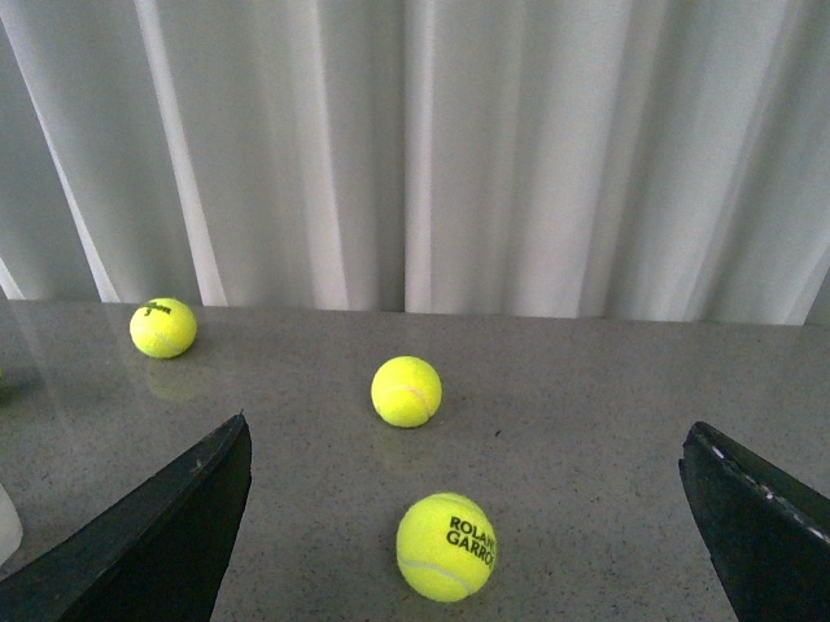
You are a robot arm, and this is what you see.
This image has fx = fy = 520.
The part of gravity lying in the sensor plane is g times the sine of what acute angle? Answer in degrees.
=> 61
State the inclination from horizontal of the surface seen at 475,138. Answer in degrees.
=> 88
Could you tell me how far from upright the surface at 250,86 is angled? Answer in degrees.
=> 8
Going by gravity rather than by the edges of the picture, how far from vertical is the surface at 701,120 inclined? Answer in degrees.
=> 4
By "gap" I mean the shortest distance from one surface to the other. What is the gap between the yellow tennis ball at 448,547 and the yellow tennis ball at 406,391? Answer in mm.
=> 121
